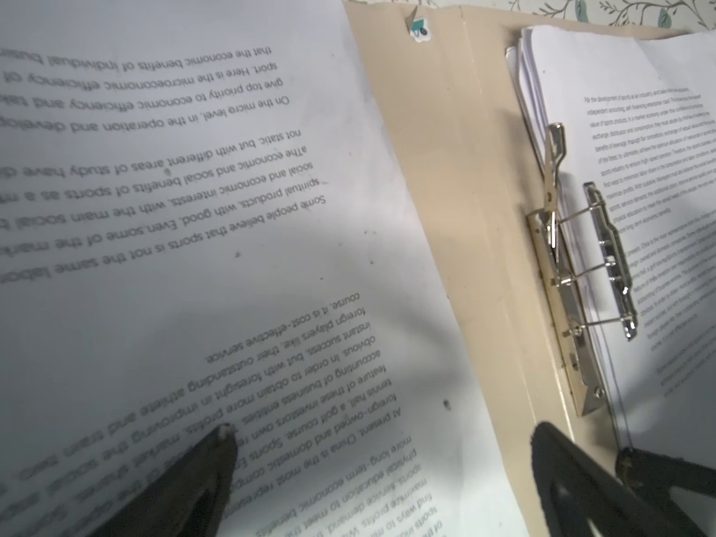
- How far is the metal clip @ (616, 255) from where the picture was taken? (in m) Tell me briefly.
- The metal clip @ (616, 255) sits about 0.145 m away.
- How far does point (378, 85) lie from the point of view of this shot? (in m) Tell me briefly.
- Point (378, 85) sits about 0.130 m away.
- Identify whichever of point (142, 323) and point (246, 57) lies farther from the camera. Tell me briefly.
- Point (246, 57) is further.
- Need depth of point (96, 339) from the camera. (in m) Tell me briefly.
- 0.093 m or so.
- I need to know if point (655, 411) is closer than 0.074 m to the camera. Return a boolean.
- false
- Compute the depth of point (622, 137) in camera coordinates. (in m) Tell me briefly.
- 0.173 m or so.
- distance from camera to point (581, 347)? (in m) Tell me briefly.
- Estimated at 0.139 m.
